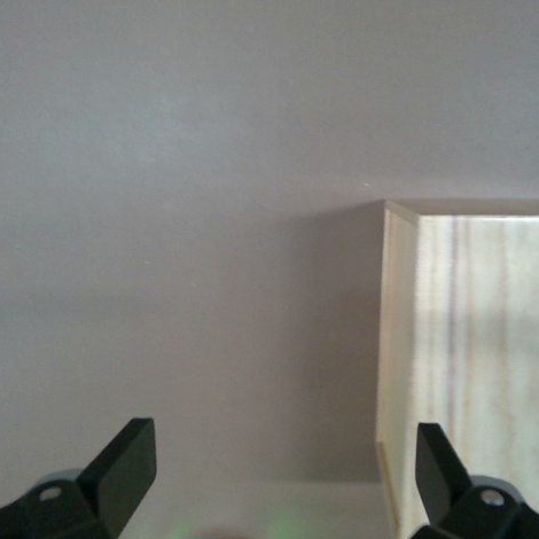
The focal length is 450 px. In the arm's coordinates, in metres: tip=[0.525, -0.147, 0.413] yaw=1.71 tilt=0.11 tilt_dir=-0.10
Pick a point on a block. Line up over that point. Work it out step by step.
Block: at (529, 323)
Spot straight below the gripper: (314, 265)
Error right in the picture ≈ 0.183 m
Error up in the picture ≈ -0.019 m
Picture right, in the arm's axes = (cos(yaw), sin(yaw)) = (cos(1.71), sin(1.71)) = (-0.139, 0.990)
Picture up, in the arm's axes = (-sin(yaw), cos(yaw)) = (-0.990, -0.139)
Move = error right · picture right + error up · picture up = 0.183 · (-0.139, 0.990) + (-0.019) · (-0.990, -0.139) = (-0.007, 0.184) m
New position = tip + move = (0.525, -0.147) + (-0.007, 0.184) = (0.518, 0.037) m
Length of the move = √((-0.007)² + 0.184²) = 0.184 m
Lined up before the move (within 0.02 m)? 0.184 ≥ 0.02, so no
